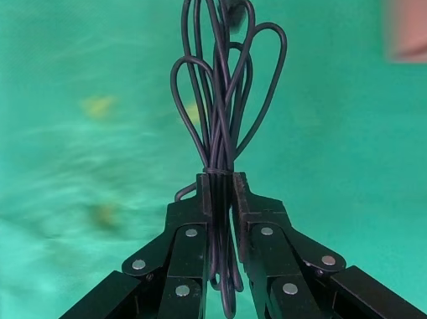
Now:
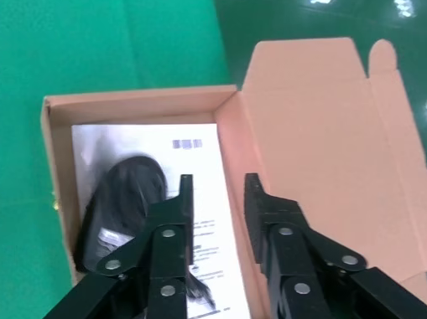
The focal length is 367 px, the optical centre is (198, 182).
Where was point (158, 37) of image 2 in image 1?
out of view
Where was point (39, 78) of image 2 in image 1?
out of view
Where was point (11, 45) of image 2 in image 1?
out of view
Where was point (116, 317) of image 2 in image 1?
on the gripper
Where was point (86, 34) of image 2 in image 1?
out of view
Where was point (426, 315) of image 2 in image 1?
on the gripper
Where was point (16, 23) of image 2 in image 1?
out of view
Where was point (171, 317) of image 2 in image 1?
on the gripper
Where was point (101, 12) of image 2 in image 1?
out of view
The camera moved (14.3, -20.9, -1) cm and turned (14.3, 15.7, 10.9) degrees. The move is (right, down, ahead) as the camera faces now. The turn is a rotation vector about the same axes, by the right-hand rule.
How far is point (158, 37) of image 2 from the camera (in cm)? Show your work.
In image 1: out of view, so can't triangulate
Depth ≈ 36.9 cm
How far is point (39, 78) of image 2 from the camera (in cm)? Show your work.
In image 1: out of view, so can't triangulate
Depth ≈ 31.1 cm
